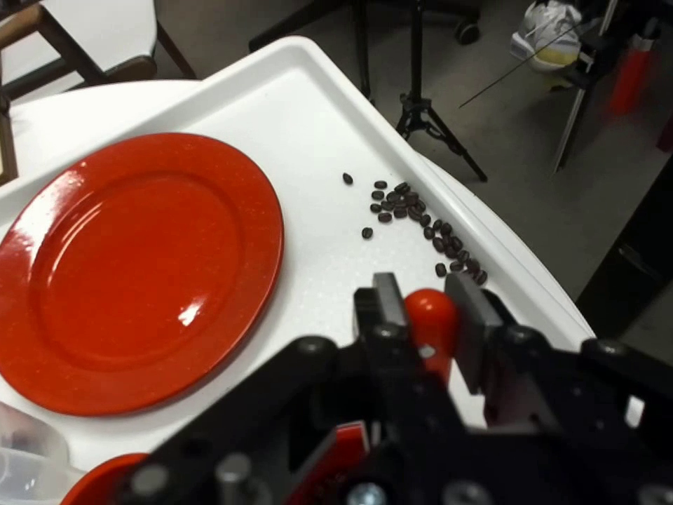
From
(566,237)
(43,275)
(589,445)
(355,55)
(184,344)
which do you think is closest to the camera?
(589,445)

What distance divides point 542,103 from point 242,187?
1.259 metres

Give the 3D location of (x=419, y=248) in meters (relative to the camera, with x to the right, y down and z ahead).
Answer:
(0.065, -0.003, 0.405)

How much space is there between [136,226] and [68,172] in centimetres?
8.5

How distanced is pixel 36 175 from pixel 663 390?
50.6 cm

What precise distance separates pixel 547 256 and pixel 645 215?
1.968 feet

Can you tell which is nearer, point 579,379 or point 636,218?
point 579,379

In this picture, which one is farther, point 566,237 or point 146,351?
point 566,237

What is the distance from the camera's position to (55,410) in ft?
1.169

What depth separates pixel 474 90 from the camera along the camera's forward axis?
4.939 feet

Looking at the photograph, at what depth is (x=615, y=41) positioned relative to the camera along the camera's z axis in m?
0.433

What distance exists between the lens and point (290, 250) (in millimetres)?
422

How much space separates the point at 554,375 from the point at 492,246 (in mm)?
279

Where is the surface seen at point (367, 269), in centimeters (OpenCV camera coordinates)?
(2.4, 1.3, 40.3)

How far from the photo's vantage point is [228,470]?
86 millimetres

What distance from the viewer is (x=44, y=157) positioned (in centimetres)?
51.7

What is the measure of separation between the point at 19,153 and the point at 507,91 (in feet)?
4.297

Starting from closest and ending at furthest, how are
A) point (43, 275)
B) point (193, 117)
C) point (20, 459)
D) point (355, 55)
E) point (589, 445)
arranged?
point (589, 445) → point (20, 459) → point (43, 275) → point (193, 117) → point (355, 55)

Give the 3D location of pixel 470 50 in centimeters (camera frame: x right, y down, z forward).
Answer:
(40.6, -61.5, 157.9)

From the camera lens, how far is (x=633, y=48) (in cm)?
49.2

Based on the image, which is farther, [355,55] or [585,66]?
[355,55]

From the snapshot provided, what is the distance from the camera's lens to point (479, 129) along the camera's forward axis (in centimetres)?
143.9

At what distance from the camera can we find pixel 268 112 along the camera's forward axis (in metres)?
0.497
